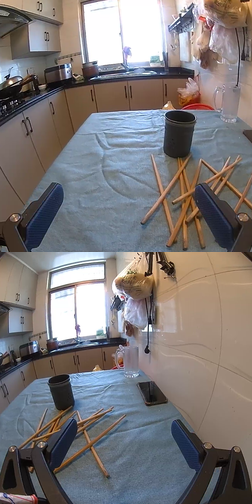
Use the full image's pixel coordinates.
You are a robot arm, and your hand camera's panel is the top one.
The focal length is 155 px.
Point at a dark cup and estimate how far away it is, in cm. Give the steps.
Pixel: (179, 133)
Edges: (164, 133), (193, 134)
Apparent size = √((193 − 164)² + (134 − 133)²) = 29 px
Physical size ≈ 7.0 cm
Distance from the camera = focal length × physical size ÷ apparent size = 155 × 7.0 ÷ 29 = 37.4 cm
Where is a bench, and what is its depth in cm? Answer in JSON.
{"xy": [90, 223], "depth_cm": 22.9}
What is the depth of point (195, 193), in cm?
10.6
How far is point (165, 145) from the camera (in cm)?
38.7
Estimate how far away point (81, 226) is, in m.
0.222
